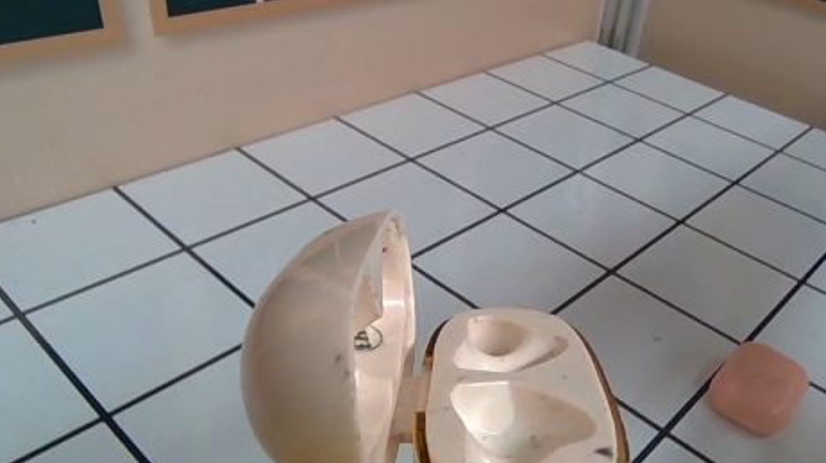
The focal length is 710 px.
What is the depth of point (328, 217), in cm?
50.5
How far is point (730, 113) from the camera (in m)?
0.750
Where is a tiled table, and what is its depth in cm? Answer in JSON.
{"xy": [88, 347], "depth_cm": 37.8}
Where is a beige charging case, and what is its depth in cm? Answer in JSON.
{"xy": [515, 420], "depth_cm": 8.0}
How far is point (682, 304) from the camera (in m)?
0.469
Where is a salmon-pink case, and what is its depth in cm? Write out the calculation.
Position in the image: (760, 388)
Endpoints: (721, 366), (796, 411)
Apparent span = sqrt((796 - 721)^2 + (411 - 366)^2) = 87 px
Real span ≈ 4.5 cm
Distance from the camera = focal length * real span / apparent span = 710 * 4.5 / 87 = 36.7 cm
